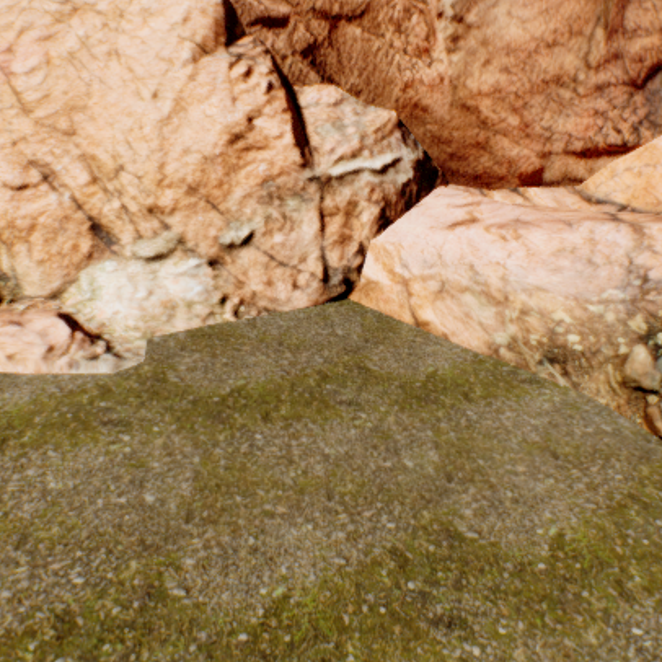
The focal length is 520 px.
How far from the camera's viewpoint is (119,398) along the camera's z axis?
23.1 feet

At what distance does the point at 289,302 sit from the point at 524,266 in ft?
13.8

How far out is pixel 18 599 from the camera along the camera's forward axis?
4.84 meters

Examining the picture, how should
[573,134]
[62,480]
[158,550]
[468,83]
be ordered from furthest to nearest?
[573,134] → [468,83] → [62,480] → [158,550]

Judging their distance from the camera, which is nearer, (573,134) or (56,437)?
(56,437)

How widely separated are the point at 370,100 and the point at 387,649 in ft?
31.6

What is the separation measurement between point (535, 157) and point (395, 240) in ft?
13.3

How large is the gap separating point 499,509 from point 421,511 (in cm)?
91

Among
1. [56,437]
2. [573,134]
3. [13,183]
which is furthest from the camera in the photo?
[573,134]

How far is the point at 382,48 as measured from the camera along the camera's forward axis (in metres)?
9.88

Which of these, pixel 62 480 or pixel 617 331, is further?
pixel 617 331

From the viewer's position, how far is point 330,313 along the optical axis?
9.71 meters

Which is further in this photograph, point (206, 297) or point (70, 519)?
point (206, 297)

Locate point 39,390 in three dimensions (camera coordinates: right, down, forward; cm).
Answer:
(-377, 72, 706)

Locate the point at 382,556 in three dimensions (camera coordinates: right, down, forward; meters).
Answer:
(0.53, 2.21, 5.57)

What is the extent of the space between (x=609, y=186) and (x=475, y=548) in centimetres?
886

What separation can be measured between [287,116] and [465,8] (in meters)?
4.03

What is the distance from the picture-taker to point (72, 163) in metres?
8.99

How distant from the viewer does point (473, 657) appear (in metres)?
4.85

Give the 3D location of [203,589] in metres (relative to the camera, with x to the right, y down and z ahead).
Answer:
(-1.14, 2.28, 5.09)

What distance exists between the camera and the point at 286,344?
338 inches

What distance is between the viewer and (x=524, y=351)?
8.55 metres

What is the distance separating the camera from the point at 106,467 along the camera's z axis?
6106mm
